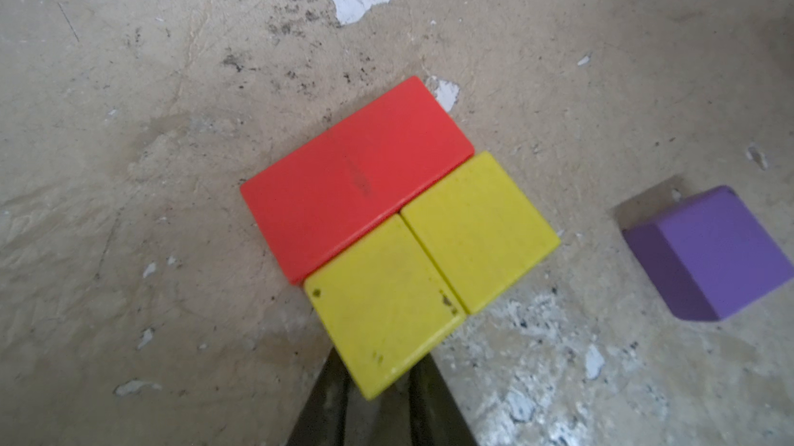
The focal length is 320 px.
- Direction to move the yellow block at (481,230) so it's aligned with the gripper (right/left, image frame)?
= left
- up or down in the image to move the gripper away from the yellow block at (481,230)?
= down
- quick one: does the yellow block at (481,230) move right or left to get to the red block at (337,186)?
= left
